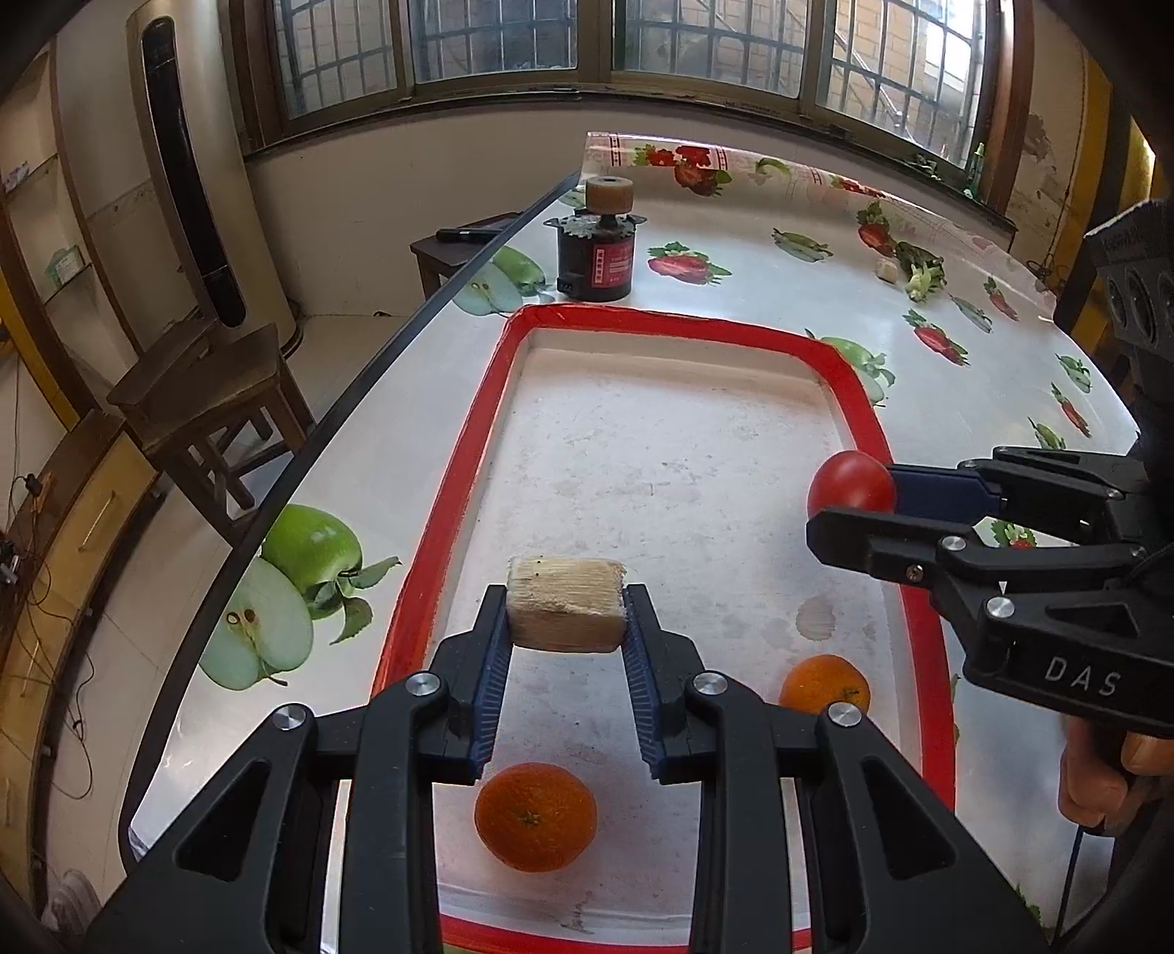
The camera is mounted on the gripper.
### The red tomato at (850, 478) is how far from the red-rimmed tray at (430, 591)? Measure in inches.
5.9 inches.

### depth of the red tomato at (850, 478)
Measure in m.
0.121 metres.

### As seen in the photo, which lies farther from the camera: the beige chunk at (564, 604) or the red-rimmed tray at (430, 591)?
The red-rimmed tray.

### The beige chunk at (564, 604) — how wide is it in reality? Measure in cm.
2.9 centimetres.

